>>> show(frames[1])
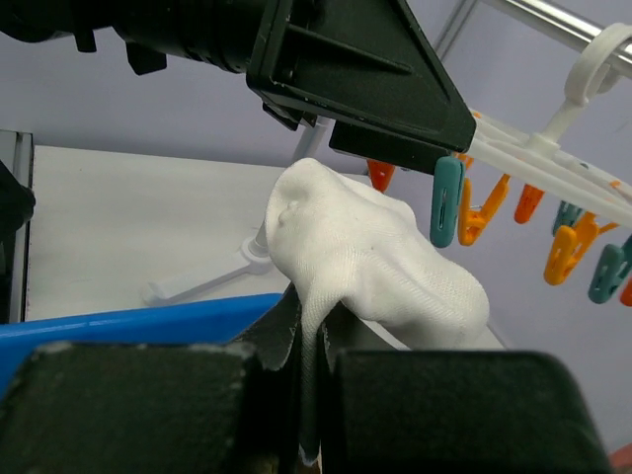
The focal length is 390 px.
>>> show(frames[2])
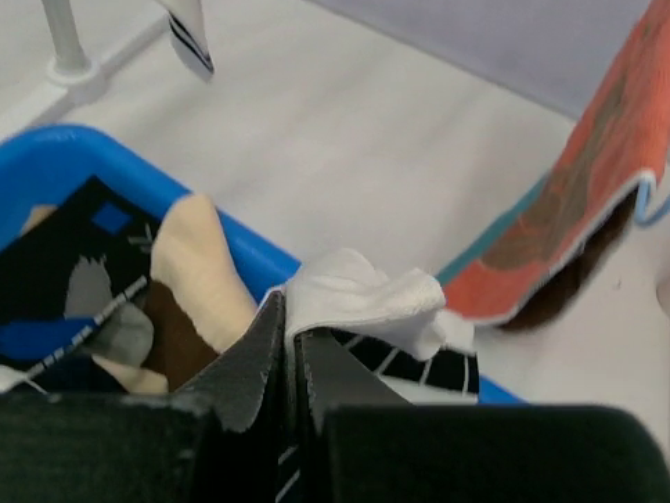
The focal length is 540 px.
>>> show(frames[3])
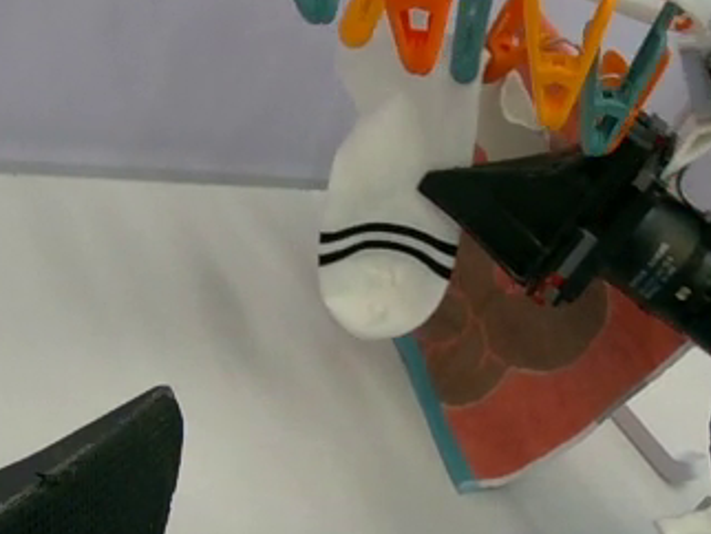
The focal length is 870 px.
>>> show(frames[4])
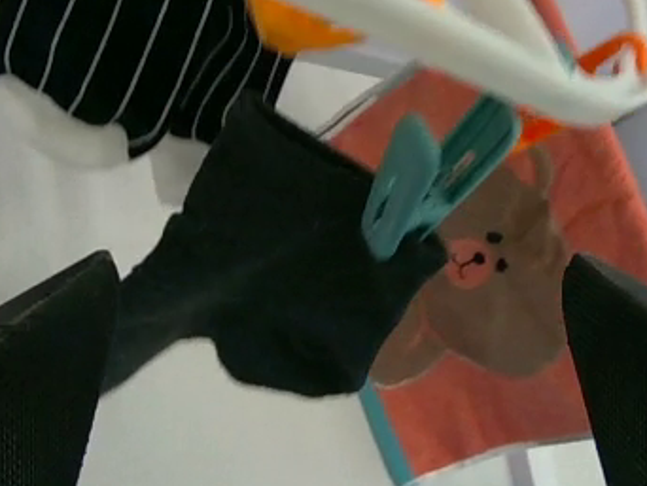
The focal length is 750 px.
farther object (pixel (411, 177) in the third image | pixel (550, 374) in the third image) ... Pixel (550, 374) in the third image
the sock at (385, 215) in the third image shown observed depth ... 0.482 metres
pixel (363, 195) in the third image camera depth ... 0.482 metres
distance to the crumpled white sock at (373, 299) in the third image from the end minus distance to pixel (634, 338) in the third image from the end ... -0.315 metres
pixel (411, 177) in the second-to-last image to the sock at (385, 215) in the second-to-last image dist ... 0.027 metres
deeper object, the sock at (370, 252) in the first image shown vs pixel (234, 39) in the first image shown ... Pixel (234, 39) in the first image shown
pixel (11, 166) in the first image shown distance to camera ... 0.558 metres
